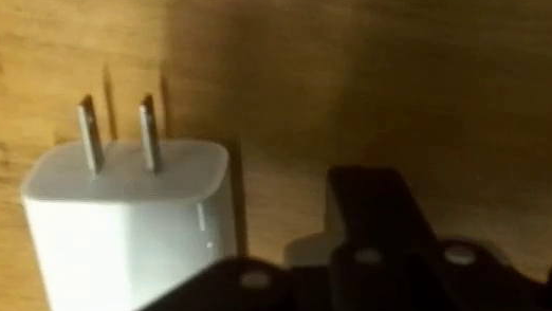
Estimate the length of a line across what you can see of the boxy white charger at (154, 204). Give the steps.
Physical span ≈ 4.3 cm
Edge pixels: (32, 236), (229, 185)
Apparent span = √((229 - 32)² + (236 - 185)²) = 203 px
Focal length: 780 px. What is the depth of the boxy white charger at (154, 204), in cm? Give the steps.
Distance from the camera = focal length · physical span / apparent span = 780 · 4.3 / 203 = 16.5 cm
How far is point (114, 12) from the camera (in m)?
0.163
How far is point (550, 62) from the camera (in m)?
0.155
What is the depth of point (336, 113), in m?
0.168
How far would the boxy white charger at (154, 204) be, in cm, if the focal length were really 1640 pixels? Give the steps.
Distance from the camera = focal length · physical span / apparent span = 1640 · 4.3 / 203 = 34.7 cm
